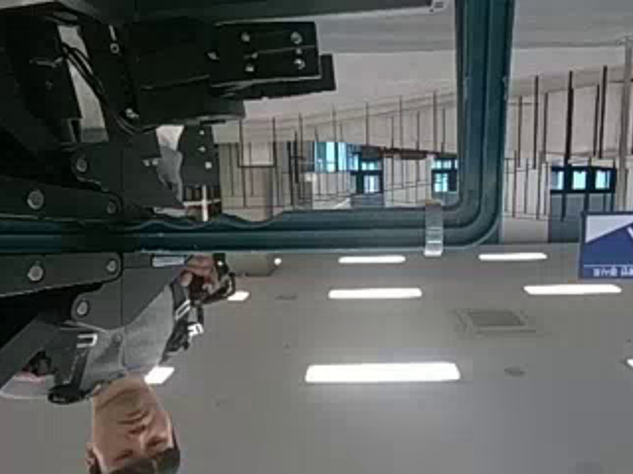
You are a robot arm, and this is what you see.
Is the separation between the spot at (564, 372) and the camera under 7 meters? yes
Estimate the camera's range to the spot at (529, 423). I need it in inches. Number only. 103.3
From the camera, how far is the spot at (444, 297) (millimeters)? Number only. 5028
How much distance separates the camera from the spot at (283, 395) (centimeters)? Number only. 322.7
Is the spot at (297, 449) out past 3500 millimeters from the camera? no
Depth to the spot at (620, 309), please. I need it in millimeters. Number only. 4256
